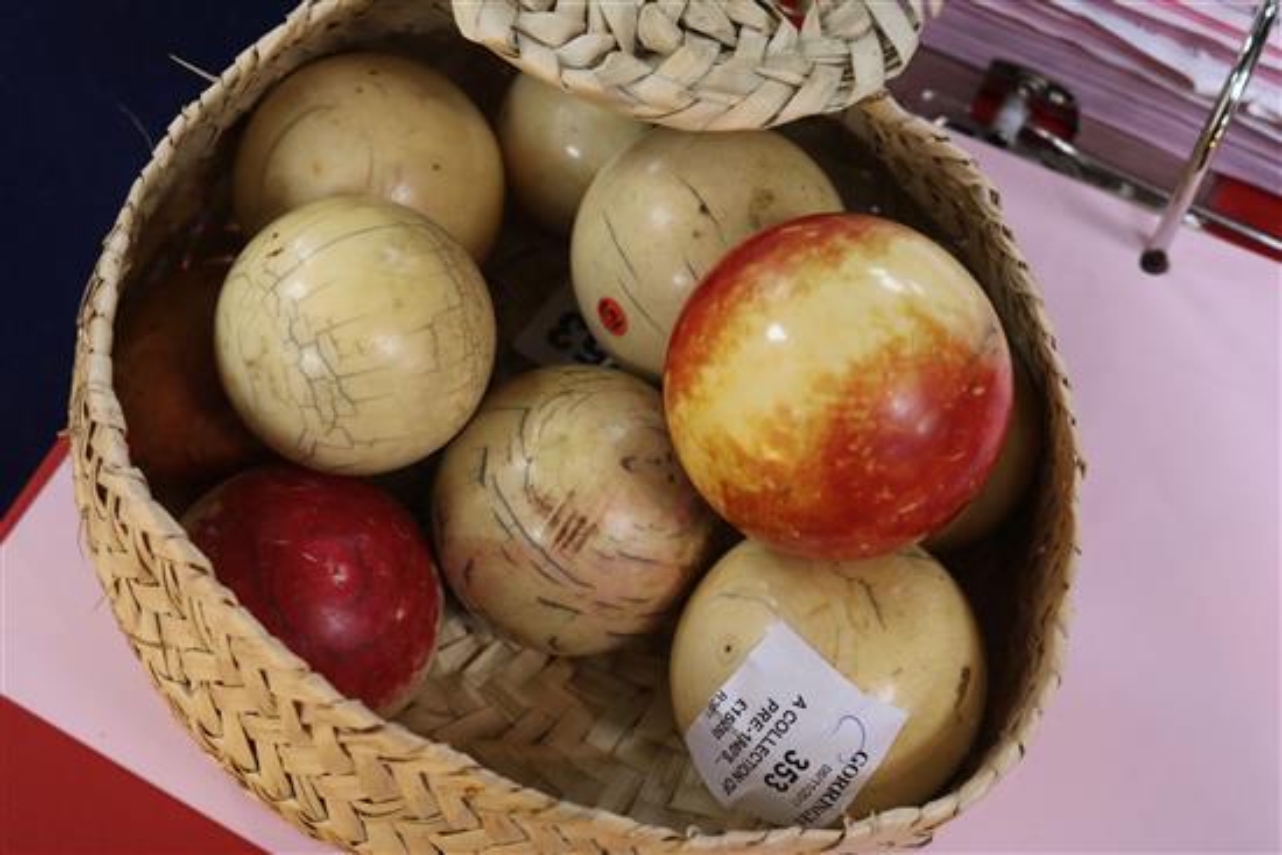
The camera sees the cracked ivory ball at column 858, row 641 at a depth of 39.9 centimetres.
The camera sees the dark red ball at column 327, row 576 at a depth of 40.0 centimetres.
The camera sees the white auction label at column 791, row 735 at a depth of 39.6 centimetres.
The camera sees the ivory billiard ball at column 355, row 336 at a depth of 39.9 centimetres.
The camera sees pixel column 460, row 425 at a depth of 42.0 centimetres.
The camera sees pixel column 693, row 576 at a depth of 42.6 centimetres.
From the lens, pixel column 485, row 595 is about 42.4 centimetres away.
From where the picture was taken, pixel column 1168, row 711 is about 47.5 centimetres away.
